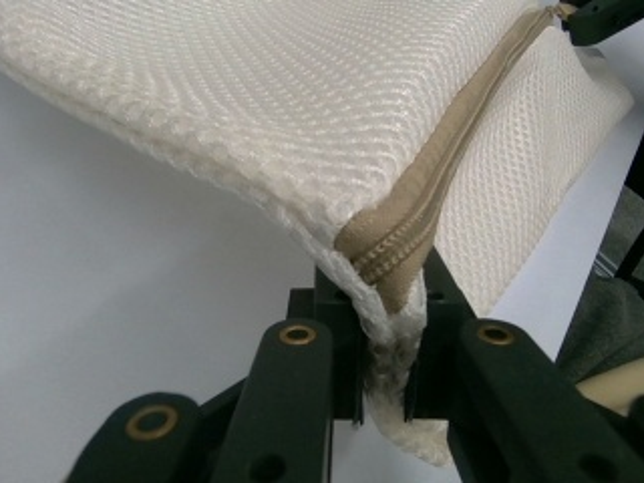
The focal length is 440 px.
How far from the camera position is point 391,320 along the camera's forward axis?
79mm

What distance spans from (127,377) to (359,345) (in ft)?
0.205

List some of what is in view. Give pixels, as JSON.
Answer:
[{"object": "raised mesh", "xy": [282, 91]}, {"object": "zipper", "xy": [447, 151]}]

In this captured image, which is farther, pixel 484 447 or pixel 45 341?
pixel 45 341

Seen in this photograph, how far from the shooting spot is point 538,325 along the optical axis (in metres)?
0.165

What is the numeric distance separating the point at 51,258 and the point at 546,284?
0.173 m

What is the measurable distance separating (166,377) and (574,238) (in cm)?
17.9

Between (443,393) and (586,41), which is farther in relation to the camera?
(586,41)

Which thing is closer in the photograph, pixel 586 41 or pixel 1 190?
pixel 1 190

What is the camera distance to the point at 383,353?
0.082 m

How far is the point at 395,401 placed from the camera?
0.288 ft

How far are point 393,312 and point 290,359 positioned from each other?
0.075 ft

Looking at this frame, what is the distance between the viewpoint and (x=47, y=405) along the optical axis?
0.326ft

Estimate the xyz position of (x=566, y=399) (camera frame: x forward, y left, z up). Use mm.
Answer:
(56, -32, -20)

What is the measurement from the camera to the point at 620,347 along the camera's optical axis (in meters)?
0.250

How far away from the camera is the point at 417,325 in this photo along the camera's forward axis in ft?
0.254

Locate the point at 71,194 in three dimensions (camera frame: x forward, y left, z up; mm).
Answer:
(125, 71, 13)

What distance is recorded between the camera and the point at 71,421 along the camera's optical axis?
0.327 feet
